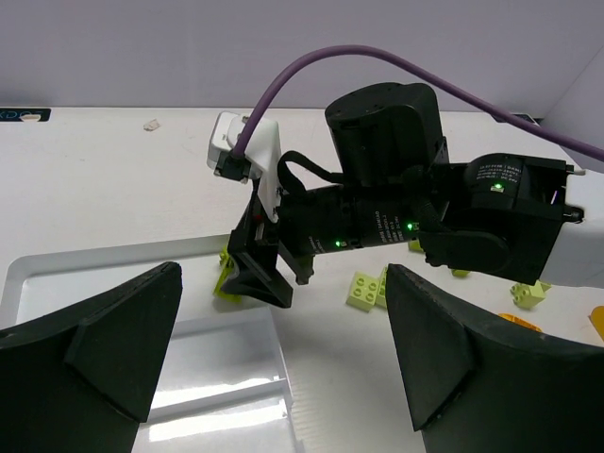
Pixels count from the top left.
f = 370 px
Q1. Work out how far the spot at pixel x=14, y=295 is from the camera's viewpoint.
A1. approx. 395 mm

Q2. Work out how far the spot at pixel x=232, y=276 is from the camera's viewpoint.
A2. approx. 345 mm

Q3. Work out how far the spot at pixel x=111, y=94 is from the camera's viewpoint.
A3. approx. 599 mm

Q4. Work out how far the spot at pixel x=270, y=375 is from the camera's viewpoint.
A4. approx. 395 mm

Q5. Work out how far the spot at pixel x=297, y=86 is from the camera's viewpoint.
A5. approx. 667 mm

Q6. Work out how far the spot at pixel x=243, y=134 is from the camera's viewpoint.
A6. approx. 248 mm

